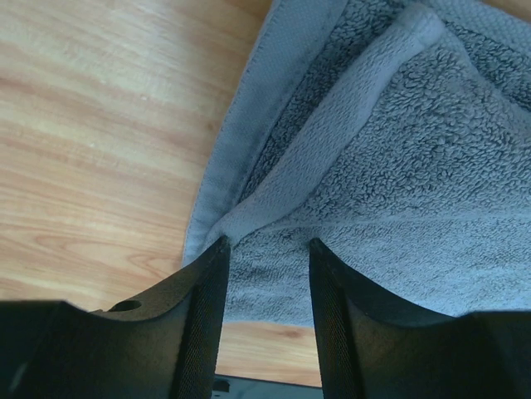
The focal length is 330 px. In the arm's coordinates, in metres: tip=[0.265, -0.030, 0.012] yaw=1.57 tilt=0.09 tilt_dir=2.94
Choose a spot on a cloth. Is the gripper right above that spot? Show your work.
Cloth: at (375, 136)
Spot straight below the gripper: (268, 246)
Offset right in the picture ~ 0.035 m
Offset up in the picture ~ 0.060 m
Picture right, in the arm's axes = (cos(yaw), sin(yaw)) = (cos(1.57), sin(1.57)) = (0.001, 1.000)
Picture up, in the arm's axes = (-sin(yaw), cos(yaw)) = (-1.000, 0.001)
Move = offset right * picture right + offset up * picture up = 0.035 * (0.001, 1.000) + 0.060 * (-1.000, 0.001) = (-0.060, 0.035) m
Target = tip + move = (0.265, -0.030) + (-0.060, 0.035) = (0.205, 0.005) m
Distance to move = sqrt((-0.060)**2 + 0.035**2) = 0.069 m
Lined up (within 0.02 m)? 0.069 >= 0.02, so no
